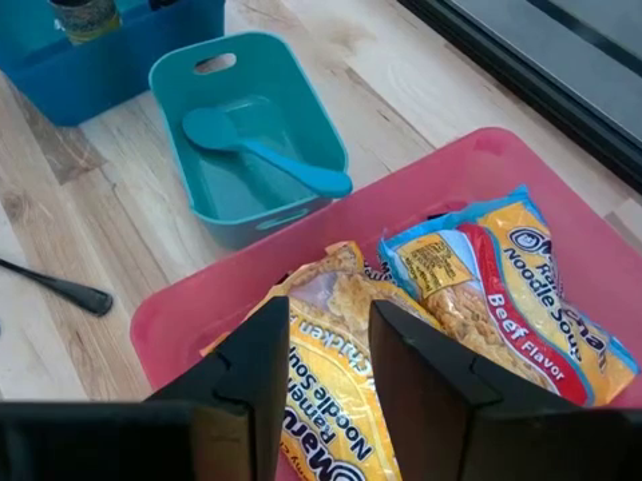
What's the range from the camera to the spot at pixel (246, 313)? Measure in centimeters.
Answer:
Maybe 28.0 centimeters.
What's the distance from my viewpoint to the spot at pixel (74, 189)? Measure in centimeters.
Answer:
I'd say 32.3 centimeters.
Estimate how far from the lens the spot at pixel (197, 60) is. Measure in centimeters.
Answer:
It's about 32.4 centimeters away.
